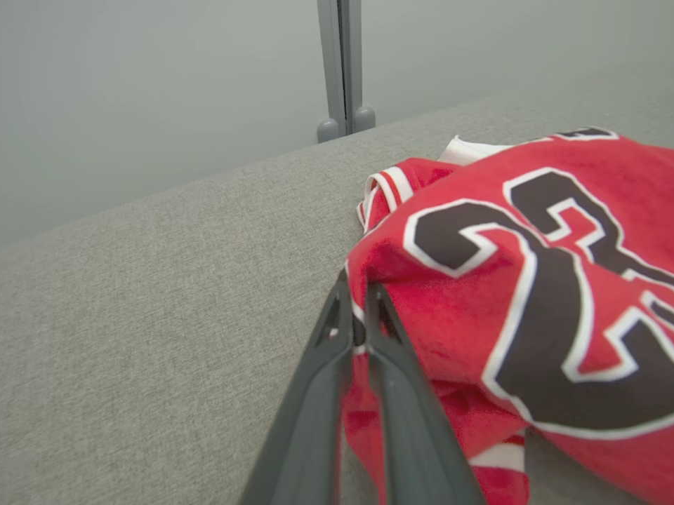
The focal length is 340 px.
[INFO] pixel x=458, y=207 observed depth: 9.6 centimetres.
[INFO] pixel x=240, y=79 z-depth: 50.2 centimetres.
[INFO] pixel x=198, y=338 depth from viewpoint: 17.5 centimetres.
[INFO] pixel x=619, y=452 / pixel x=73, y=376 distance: 21.8 centimetres.
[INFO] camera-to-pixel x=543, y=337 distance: 7.4 centimetres.
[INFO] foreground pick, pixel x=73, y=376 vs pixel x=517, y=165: Pixel x=517, y=165.
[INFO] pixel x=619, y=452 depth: 7.6 centimetres.
